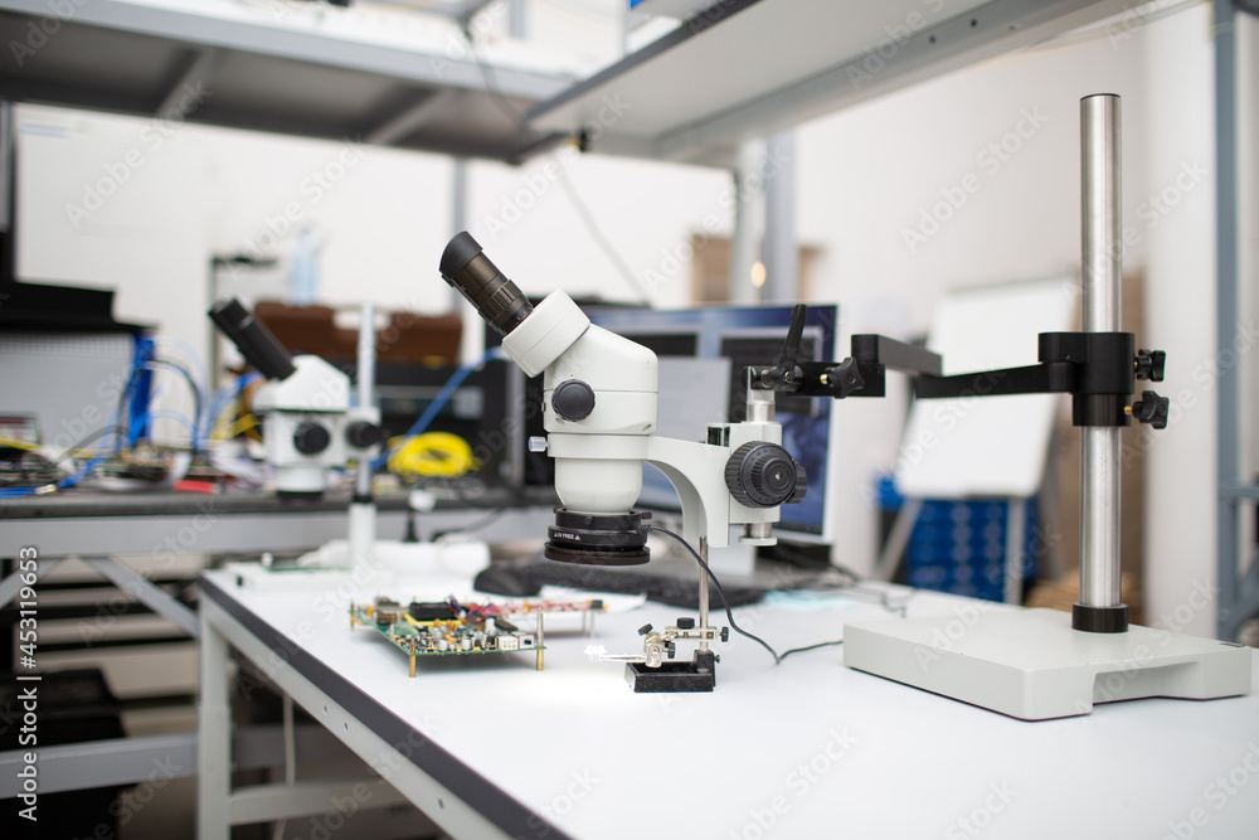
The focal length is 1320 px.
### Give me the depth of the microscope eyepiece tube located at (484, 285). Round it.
1.05 m

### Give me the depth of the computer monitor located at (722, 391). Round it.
1.63 m

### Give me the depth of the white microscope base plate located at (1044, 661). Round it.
1.02 m

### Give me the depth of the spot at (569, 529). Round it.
1.06 m

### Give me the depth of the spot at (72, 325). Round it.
2.02 m

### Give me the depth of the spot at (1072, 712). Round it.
1.01 m

